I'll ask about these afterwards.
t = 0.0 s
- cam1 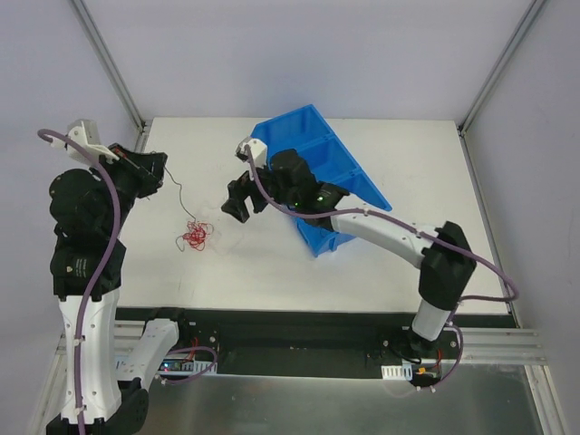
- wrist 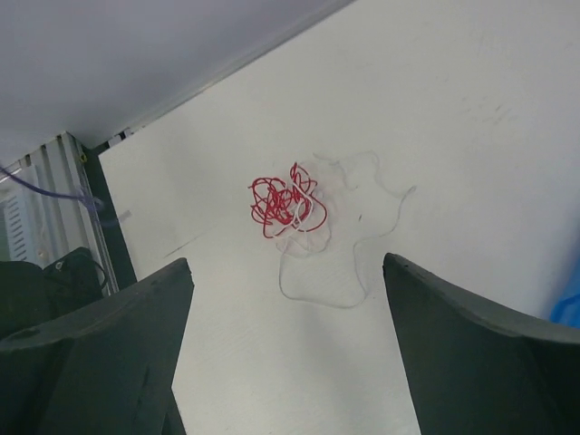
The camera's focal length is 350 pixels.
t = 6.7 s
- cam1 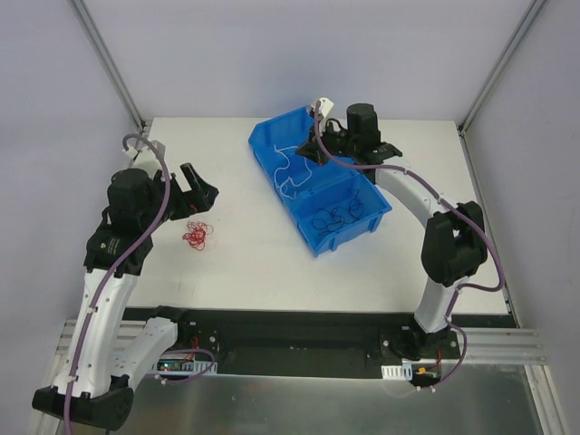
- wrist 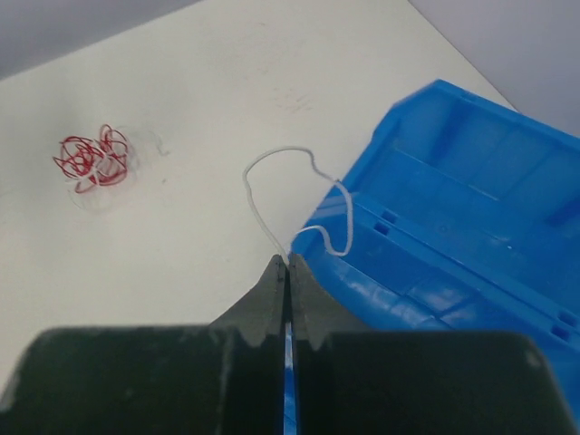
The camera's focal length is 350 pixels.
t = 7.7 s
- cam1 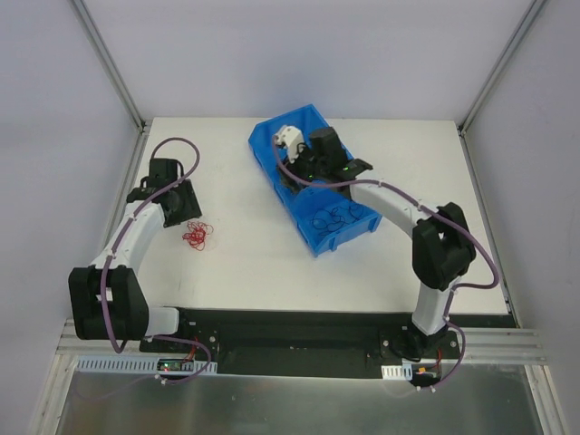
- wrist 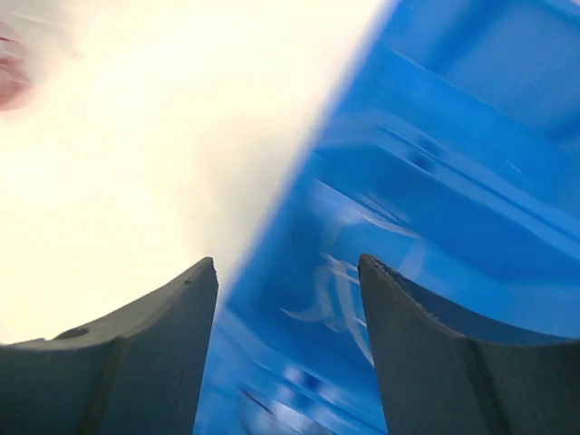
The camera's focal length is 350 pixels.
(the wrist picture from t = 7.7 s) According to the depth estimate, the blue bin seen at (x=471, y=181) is 21.3 cm from the camera.
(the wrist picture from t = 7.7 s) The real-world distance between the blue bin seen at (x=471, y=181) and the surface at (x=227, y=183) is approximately 19.1 cm.
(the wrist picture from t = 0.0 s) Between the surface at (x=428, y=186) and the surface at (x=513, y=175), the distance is 8.7 cm.
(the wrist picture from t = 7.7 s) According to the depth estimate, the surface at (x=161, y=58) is 31.9 cm from the camera.
